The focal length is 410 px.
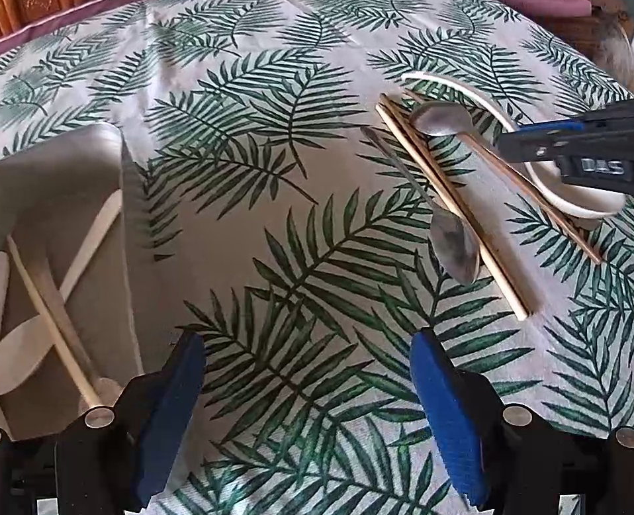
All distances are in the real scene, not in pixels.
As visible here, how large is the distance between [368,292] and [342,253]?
0.028 metres

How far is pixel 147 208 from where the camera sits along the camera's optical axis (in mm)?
246

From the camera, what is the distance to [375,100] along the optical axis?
0.312 m

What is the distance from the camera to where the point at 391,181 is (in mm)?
258

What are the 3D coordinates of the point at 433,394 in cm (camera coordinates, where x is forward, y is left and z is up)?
(10.1, -3.1, -3.7)

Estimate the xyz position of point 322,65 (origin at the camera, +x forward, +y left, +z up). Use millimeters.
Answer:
(347, -6, 176)

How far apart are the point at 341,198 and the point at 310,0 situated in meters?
0.362

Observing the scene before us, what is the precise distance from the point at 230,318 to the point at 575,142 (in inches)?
7.30

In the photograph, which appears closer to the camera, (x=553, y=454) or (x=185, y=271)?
(x=553, y=454)

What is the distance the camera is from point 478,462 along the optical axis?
71 millimetres

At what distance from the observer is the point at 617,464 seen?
5.8 cm

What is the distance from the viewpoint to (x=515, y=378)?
7.11 inches

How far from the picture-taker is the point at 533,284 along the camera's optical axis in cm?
21.2

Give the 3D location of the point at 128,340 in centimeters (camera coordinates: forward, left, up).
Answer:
(19.4, 9.8, -4.4)

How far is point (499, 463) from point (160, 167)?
269mm

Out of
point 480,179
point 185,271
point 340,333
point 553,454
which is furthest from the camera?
point 480,179

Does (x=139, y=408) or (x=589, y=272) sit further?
(x=589, y=272)

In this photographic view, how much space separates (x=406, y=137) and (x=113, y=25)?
17.82 inches

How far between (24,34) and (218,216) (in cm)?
109.1

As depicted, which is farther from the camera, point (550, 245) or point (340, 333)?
point (550, 245)

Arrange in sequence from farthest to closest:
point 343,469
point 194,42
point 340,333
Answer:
point 194,42 → point 340,333 → point 343,469

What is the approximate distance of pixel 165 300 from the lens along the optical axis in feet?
0.687

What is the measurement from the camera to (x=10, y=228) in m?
0.227
